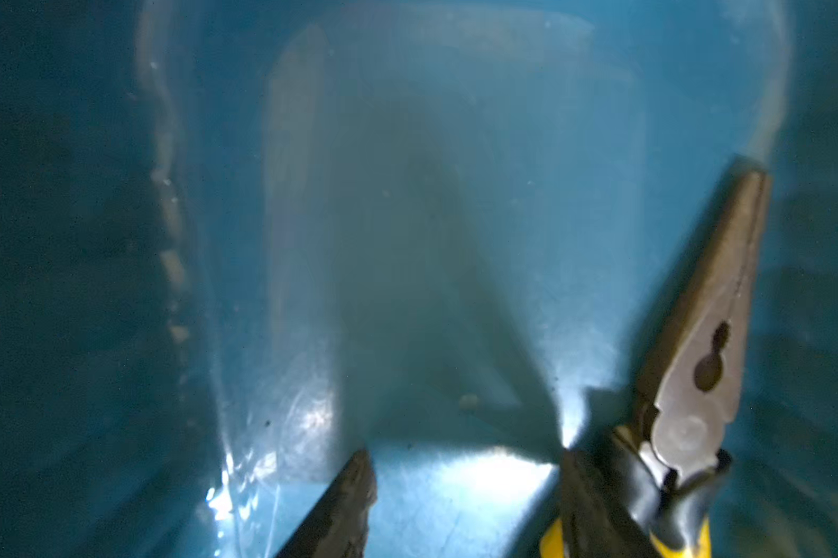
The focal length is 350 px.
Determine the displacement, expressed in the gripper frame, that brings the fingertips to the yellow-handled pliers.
Right by 55 millimeters, down by 10 millimeters, forward by 1 millimeter

